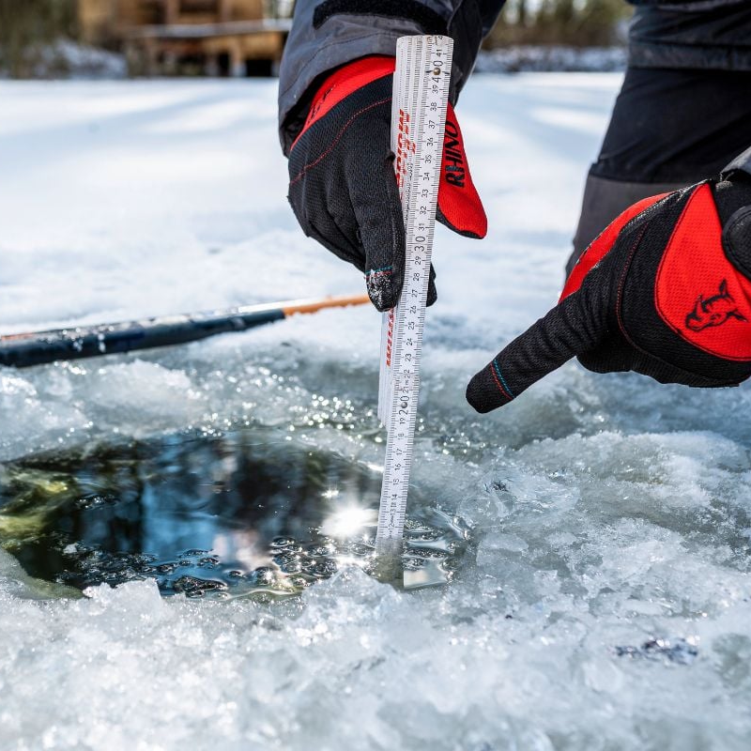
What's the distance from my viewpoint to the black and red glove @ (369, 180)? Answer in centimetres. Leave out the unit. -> 69.2
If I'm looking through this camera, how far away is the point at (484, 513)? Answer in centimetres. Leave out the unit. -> 75.5
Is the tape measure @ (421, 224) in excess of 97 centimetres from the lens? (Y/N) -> N
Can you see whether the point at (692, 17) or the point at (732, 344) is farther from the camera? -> point at (692, 17)
